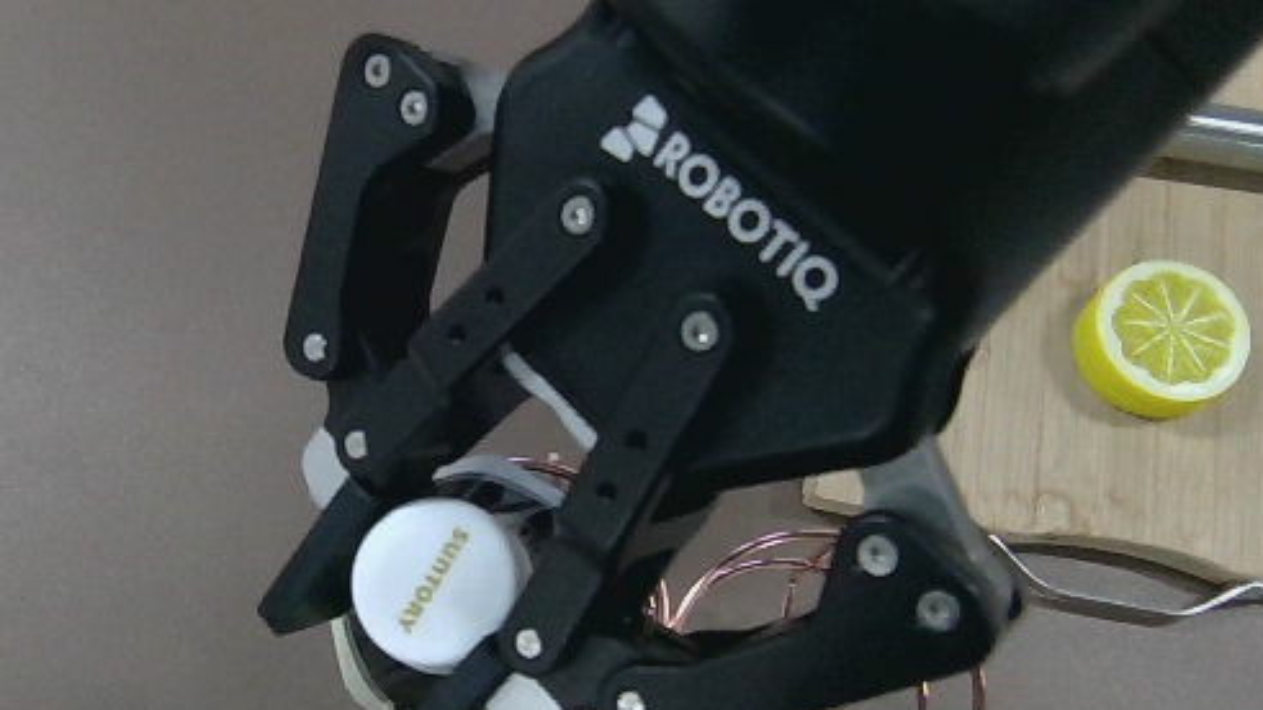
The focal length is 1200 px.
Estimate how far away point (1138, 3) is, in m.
0.137
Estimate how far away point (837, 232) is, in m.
0.162
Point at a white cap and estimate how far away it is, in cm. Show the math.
Position in the image: (433, 582)
Edge pixels: (394, 660), (472, 504)
Span in the image = sqrt((472 - 394)**2 + (660 - 504)**2) = 174 px
Physical span ~ 3.1 cm
Depth = focal length * physical span / span in the image = 1200 * 3.1 / 174 = 21.4 cm
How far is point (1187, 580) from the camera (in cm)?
46.9
